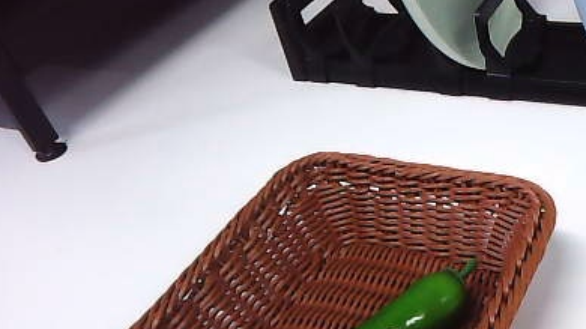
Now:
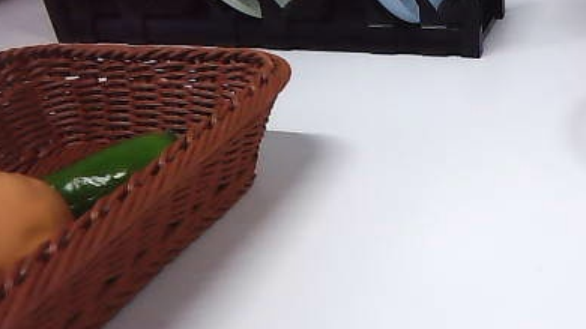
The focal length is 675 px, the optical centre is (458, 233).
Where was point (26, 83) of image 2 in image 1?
[310, 191]
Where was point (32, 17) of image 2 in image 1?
[259, 39]
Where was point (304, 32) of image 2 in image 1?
[527, 86]
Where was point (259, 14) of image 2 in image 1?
[483, 67]
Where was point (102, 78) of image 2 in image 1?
[374, 188]
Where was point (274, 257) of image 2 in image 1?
out of view
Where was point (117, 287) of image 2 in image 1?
out of view
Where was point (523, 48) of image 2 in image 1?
out of view
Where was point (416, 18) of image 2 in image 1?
out of view
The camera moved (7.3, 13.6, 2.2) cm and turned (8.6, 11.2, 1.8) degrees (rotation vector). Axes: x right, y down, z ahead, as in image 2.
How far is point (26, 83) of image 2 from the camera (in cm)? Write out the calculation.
In image 1: (310, 191)
Lens distortion: small
With the camera's turn undone = (310, 191) rotated by (-8.6, -11.2, -1.8) degrees = (163, 301)
Parallax in y = 301 - 83 = 218 px
Pixels from centre = 301 - 233 = 68 px
Depth = (focal length × move down - pixels from centre × move ahead) / parallax = (675 × 13.6 - 68 × 2.2) / 218 = (9180 - 149.6) / 218 = 9030.4 / 218 = 41.4 cm
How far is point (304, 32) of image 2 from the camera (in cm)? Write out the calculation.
In image 1: (527, 86)
Lens distortion: small
With the camera's turn undone = (527, 86) rotated by (-8.6, -11.2, -1.8) degrees = (391, 190)
Parallax in y = 190 - 32 = 158 px
Pixels from centre = 190 - 233 = -43 px
Depth = (focal length × move down - pixels from centre × move ahead) / parallax = (675 × 13.6 - (-43) × 2.2) / 158 = (9180 - (-94.6)) / 158 = 9274.6 / 158 = 58.7 cm
